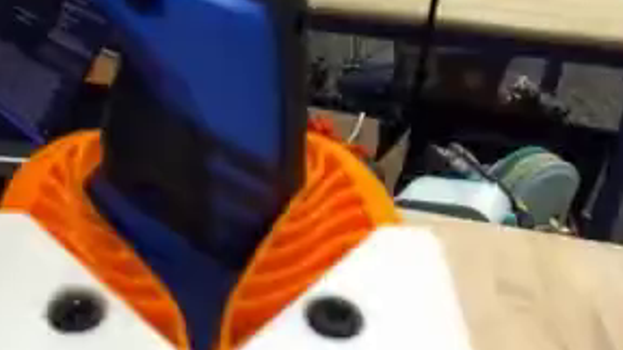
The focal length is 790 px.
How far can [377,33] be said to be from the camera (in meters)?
2.083

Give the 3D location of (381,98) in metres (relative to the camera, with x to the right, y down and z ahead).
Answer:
(0.240, -0.273, 2.844)

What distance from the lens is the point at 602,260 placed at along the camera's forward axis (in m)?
0.905

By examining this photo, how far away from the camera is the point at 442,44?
2.125 meters

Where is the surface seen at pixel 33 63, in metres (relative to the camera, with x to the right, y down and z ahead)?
(-0.347, -0.138, 0.946)

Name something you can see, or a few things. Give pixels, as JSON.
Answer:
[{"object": "blue handle", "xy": [202, 124]}]

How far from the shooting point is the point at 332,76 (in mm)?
3101

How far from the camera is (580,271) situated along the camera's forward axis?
880 mm

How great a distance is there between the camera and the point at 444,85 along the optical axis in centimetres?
255.0

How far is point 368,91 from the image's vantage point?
2896 millimetres

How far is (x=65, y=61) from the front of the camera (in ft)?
3.003
